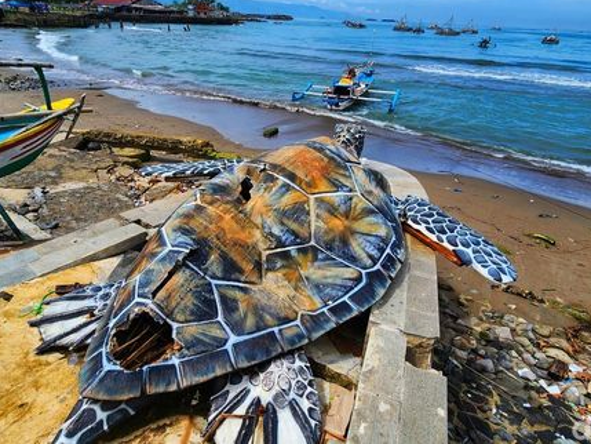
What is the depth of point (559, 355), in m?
4.70
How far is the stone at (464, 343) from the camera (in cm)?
471.1
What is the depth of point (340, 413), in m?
2.76
